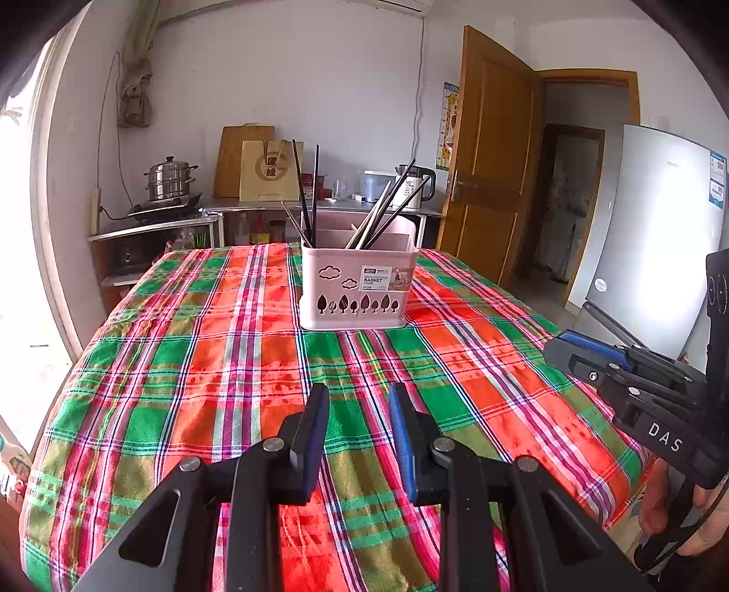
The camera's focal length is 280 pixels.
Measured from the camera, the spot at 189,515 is 5 cm away.
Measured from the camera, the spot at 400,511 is 17 cm away.
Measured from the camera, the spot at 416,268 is 62 cm away.
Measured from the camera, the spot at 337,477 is 19 cm away.
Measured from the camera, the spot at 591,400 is 27 cm away.
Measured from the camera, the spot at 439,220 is 145 cm away.
